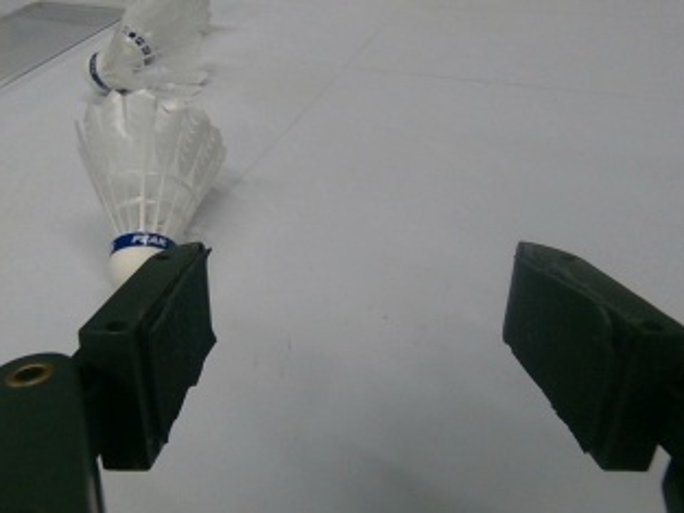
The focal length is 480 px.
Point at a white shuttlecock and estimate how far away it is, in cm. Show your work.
Position in the image: (151, 147)
Edge pixels: (98, 193), (221, 163)
Apparent size = sqrt((221 - 98)**2 + (193 - 163)**2) = 127 px
Actual size ~ 5.3 cm
Distance from the camera = focal length * actual size / apparent size = 480 * 5.3 / 127 = 20.0 cm
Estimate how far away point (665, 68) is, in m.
0.259
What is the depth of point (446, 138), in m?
0.238
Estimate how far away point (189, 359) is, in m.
0.084
